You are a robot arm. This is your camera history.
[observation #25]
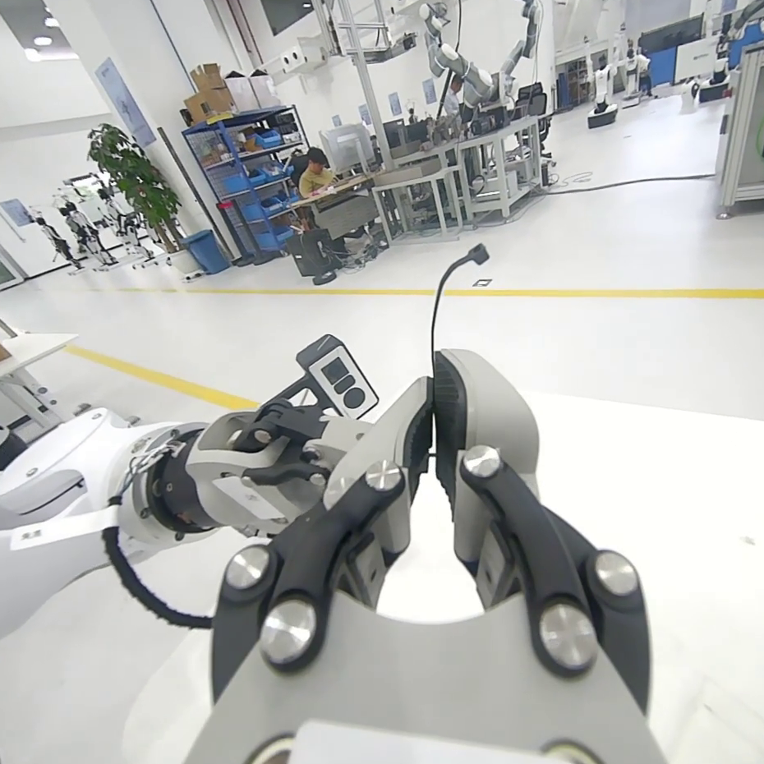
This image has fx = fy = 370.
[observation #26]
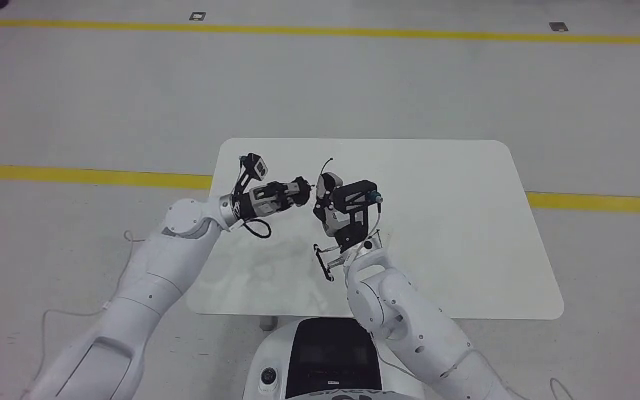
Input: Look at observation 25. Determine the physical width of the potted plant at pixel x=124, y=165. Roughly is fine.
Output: Approximately 54 cm
